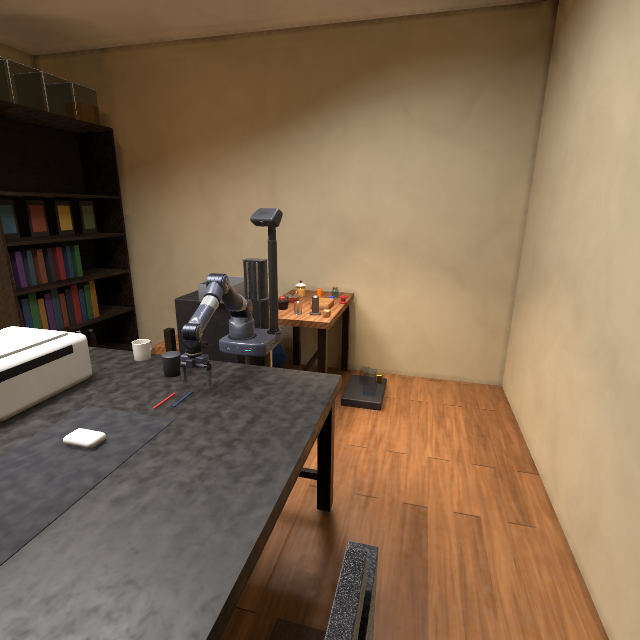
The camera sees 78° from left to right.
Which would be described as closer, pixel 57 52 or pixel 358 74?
pixel 358 74

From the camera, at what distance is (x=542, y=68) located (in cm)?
282.2

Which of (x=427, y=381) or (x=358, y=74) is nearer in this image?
(x=358, y=74)

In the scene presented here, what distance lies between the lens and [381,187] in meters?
3.31

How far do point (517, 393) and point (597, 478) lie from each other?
1.38 m

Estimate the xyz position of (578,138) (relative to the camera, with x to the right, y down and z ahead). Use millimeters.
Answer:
(1403, -985, 2136)

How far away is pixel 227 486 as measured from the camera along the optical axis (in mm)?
1131

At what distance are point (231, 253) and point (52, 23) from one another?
2.24 metres

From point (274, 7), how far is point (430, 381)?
10.507 feet

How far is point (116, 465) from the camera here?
1.21 meters

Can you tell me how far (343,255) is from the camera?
3.54m

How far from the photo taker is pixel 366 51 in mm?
3074

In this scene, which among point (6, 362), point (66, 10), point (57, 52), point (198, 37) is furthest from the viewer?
point (57, 52)

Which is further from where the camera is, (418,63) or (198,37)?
(198,37)

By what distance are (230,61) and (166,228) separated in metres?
1.61

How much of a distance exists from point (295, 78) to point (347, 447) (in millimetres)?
2939

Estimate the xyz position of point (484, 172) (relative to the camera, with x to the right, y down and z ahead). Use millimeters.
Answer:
(1291, -1158, 3088)

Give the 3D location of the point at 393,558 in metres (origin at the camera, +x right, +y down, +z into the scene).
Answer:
(0.330, 1.071, 1.768)

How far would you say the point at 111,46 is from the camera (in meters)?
3.57

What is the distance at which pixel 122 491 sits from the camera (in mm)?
1108

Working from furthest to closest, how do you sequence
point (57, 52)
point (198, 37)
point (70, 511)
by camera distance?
point (57, 52)
point (198, 37)
point (70, 511)

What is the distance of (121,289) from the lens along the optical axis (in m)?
4.17

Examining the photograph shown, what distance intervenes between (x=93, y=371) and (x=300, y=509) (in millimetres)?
1247
